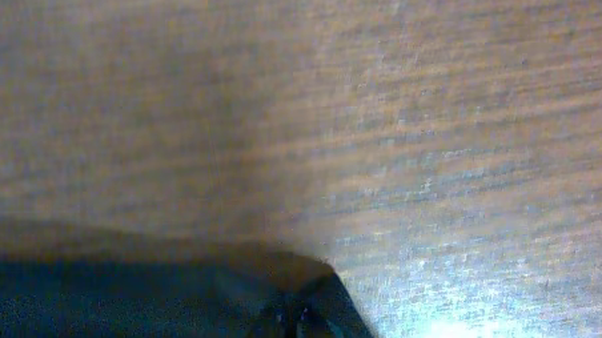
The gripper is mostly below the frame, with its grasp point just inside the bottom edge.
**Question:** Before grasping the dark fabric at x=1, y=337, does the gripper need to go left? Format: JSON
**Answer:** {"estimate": true}

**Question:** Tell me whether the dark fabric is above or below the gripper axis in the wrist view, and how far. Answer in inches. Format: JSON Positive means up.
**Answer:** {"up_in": -0.2}

